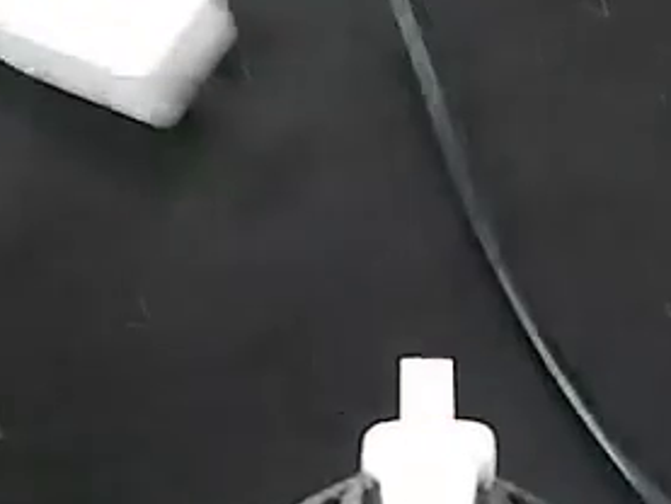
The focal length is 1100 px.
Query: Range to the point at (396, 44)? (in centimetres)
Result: Around 23.7 cm
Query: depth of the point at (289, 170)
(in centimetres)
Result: Around 22.9 cm
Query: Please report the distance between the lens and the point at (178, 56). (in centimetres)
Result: Around 23.0 cm
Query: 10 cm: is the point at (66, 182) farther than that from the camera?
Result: Yes
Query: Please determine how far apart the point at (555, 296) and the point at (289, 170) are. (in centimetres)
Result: Around 6.0 cm
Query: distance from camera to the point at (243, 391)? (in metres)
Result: Around 0.213 m
